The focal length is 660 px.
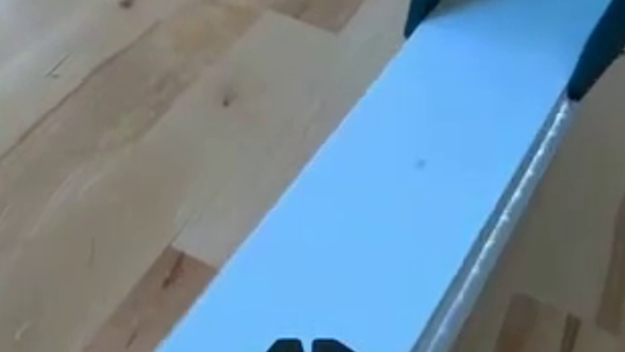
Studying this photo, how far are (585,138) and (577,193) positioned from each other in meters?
0.043

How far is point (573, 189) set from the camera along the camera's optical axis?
0.325 metres

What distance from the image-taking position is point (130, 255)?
9.95 inches

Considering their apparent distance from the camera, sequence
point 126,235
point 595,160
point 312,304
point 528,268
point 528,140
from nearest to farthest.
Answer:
point 312,304 < point 528,140 < point 126,235 < point 528,268 < point 595,160

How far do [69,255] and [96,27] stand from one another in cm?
16.0

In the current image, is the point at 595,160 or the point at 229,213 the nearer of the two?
the point at 229,213

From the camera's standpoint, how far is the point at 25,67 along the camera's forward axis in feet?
1.066

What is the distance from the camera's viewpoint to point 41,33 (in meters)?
0.347

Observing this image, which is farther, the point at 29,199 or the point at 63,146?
the point at 63,146

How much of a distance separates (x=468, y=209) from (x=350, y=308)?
0.043m

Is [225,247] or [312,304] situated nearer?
[312,304]

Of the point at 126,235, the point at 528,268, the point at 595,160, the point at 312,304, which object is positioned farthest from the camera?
the point at 595,160

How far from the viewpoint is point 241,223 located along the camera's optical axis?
27.5cm

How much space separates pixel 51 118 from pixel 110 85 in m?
0.036

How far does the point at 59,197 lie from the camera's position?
0.268 metres

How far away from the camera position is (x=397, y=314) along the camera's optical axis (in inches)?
5.95

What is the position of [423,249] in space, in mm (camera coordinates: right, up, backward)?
(27, -19, -165)

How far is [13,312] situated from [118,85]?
0.138 m

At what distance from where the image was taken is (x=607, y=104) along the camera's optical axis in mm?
379

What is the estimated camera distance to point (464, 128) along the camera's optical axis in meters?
0.193

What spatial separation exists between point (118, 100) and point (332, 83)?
11.1 centimetres

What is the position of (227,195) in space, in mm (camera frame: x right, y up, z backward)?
(-38, -9, -285)

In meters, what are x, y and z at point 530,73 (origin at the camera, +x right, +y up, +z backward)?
(0.064, 0.029, -0.208)
